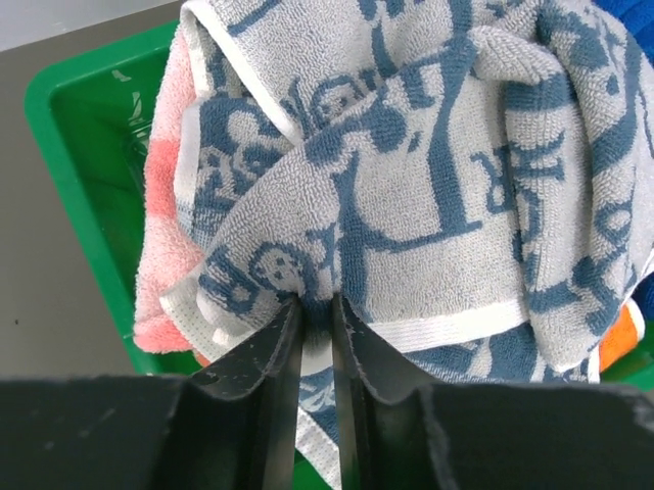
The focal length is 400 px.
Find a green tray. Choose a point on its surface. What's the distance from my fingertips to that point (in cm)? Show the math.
Where the fingertips would meet: pixel (316, 302), depth ≈ 14.9 cm
Green tray: pixel (89, 104), depth ≈ 18.7 cm
Forward = object depth - fingertip depth = 18.7 - 14.9 = 3.8 cm
Right of the fingertips ≈ -10.9 cm
Down from the fingertips ≈ -8.8 cm
Distance = √(forward² + right² + down²) = √(3.8² + (-10.9)² + (-8.8)²) = 14.5 cm
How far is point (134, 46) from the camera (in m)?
0.18
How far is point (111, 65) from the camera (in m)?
0.17
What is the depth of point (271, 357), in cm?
8.7
